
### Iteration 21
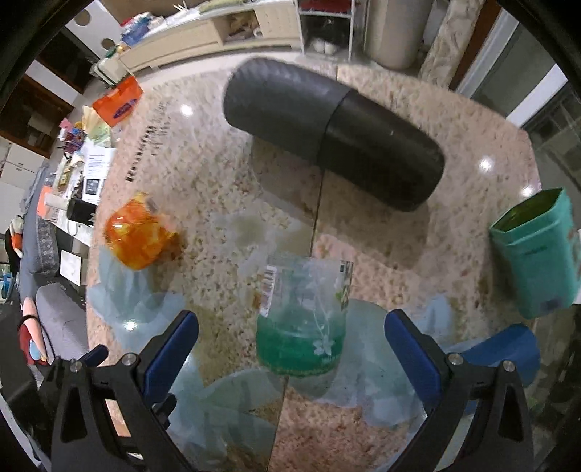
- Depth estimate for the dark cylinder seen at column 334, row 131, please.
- 11.3 centimetres
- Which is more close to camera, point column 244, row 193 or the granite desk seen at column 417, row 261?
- the granite desk seen at column 417, row 261
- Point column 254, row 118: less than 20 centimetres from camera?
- yes

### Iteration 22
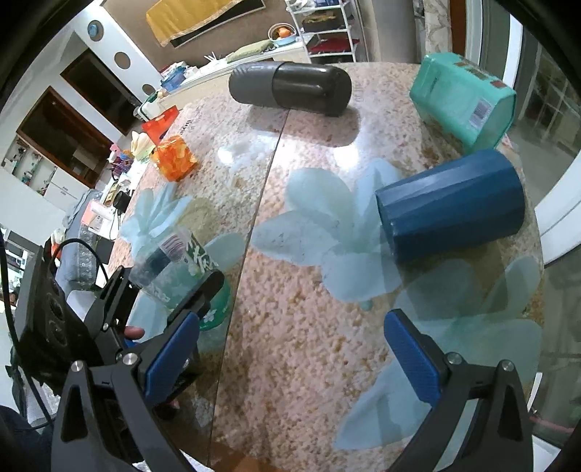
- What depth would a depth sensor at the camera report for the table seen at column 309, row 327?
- 18.1 centimetres
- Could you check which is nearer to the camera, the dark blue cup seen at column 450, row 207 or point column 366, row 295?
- the dark blue cup seen at column 450, row 207
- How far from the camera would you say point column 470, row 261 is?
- 15.1 centimetres
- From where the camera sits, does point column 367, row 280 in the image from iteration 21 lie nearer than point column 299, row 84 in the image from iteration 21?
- no
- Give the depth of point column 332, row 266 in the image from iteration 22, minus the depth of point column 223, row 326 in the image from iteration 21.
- 3.4 centimetres
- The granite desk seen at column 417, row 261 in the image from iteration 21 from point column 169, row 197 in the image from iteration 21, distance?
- 21.4 centimetres
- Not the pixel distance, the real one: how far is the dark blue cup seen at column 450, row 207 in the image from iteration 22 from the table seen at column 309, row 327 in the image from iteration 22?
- 14.5 centimetres
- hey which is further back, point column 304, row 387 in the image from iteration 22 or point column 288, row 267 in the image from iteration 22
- point column 288, row 267 in the image from iteration 22
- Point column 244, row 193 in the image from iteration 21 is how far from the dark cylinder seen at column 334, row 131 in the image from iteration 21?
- 8.6 centimetres
